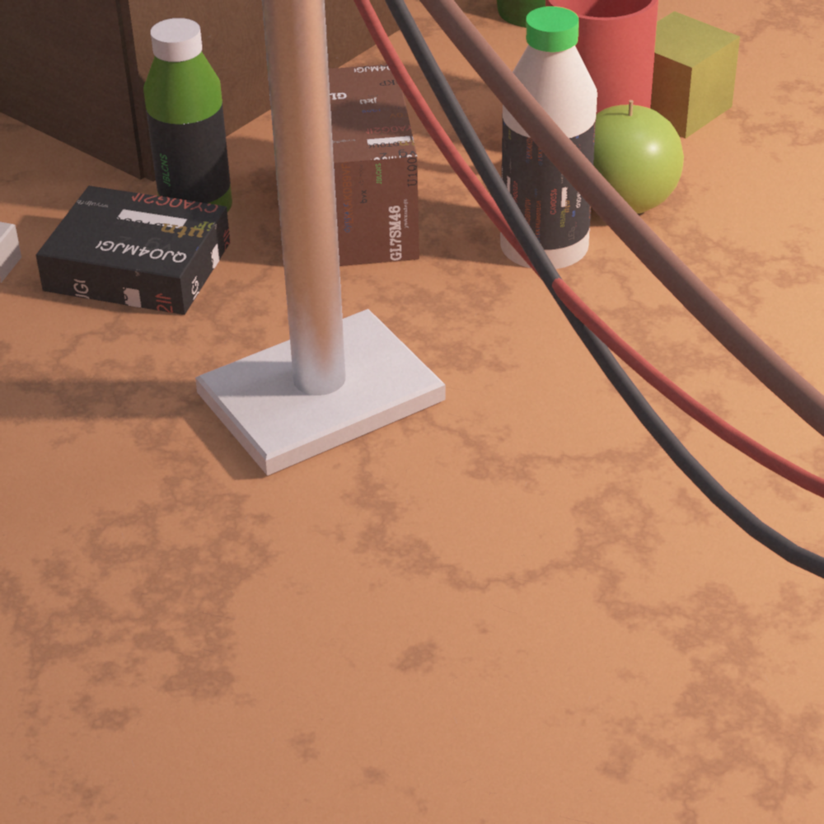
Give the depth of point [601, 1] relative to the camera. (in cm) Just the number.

118.1

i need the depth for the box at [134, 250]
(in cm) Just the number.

107.8

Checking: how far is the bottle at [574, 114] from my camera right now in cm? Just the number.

103.5

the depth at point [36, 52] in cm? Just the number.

118.9

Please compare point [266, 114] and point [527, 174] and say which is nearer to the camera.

point [527, 174]

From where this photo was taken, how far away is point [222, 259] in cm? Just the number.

111.9

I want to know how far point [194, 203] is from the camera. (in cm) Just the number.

111.5

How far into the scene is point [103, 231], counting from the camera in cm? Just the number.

109.4

